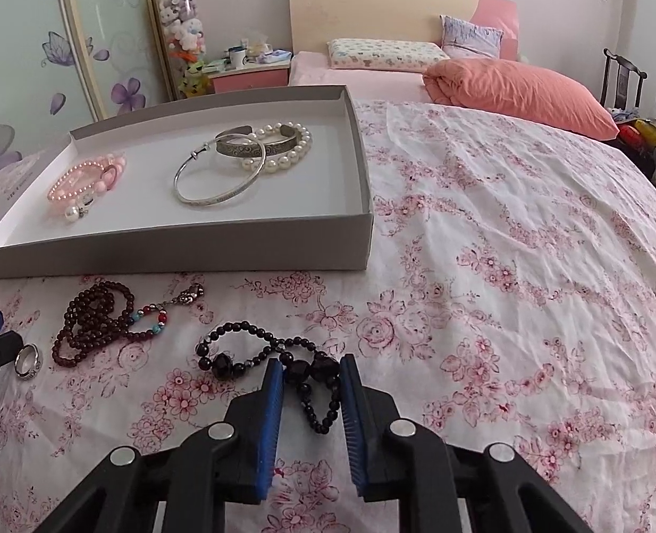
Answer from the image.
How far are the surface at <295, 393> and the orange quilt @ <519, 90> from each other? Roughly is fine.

My estimate is 114 centimeters.

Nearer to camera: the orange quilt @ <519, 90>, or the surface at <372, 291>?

It looks like the surface at <372, 291> is nearer.

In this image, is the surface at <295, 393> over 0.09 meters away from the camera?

yes

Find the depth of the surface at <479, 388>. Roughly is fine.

Roughly 12 centimeters from the viewpoint.

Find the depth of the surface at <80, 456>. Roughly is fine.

I'd estimate 9 centimeters.

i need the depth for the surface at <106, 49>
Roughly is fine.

Somewhere near 110 centimeters.

